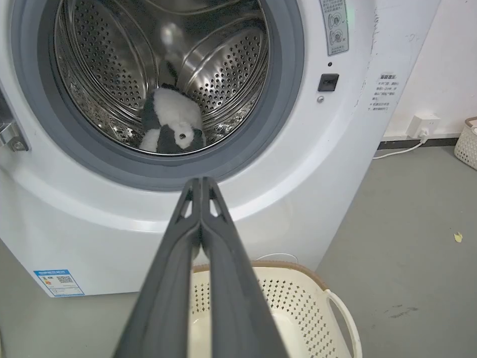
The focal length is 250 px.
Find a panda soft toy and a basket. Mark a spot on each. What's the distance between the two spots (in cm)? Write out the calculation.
Panda soft toy: at (170, 113), depth ≈ 55.4 cm
Basket: at (299, 296), depth ≈ 47.2 cm
Gap in the image plane ≈ 45.8 cm
Depth gap = 55.4 - 47.2 = 8.2 cm
Straight-line distance = √(gap in the image plane² + depth gap²) = √(45.8² + 8.2²) = 46.5 cm
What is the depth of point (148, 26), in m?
0.583
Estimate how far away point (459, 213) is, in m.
0.747
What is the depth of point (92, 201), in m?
0.396
